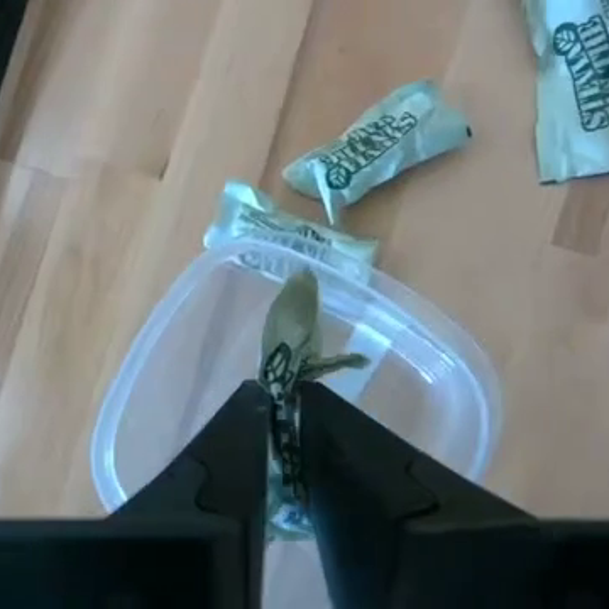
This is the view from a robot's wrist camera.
The squarish container at pixel <425, 389> is fixed in place; which horizontal direction should the green packet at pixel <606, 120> be shifted to reach it? Answer: Left.
In image coordinates, must the squarish container at pixel <425, 389> move up or down to reach the green packet? Answer: Up.
